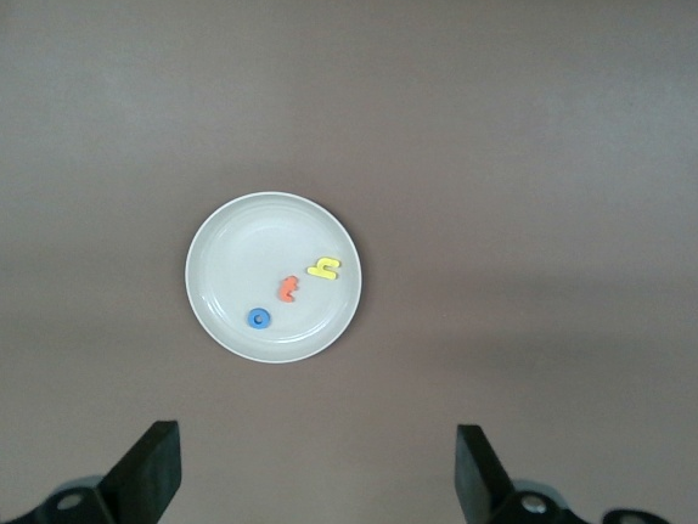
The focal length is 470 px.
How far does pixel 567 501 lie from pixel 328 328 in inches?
15.59

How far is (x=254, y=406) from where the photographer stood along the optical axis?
58.9 centimetres

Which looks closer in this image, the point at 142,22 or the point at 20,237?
the point at 142,22

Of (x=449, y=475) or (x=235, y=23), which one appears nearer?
(x=235, y=23)

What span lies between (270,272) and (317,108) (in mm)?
194

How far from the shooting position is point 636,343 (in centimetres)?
57.2

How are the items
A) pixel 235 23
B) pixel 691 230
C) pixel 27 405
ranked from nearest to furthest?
pixel 235 23 → pixel 691 230 → pixel 27 405

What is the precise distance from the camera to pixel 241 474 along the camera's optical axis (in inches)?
23.90

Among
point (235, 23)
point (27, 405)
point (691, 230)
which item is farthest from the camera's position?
point (27, 405)

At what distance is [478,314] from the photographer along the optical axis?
0.565 meters

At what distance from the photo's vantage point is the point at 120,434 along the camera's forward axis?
597mm

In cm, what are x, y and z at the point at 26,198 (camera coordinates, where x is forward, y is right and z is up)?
(54.1, -37.2, 7.3)

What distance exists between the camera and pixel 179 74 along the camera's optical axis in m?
0.514

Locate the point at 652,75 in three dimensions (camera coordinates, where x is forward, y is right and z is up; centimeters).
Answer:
(51.3, 33.6, 20.6)

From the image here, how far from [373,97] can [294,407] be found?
15.07 inches

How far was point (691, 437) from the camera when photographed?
59.5cm

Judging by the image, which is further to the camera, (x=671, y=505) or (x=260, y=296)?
(x=671, y=505)

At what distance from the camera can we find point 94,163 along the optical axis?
0.533 metres

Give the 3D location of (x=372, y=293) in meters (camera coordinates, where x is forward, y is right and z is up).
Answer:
(0.561, 0.028, -0.038)

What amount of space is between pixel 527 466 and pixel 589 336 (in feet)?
0.617

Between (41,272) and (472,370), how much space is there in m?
0.531

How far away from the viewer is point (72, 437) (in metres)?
0.598

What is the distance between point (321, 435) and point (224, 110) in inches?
16.13
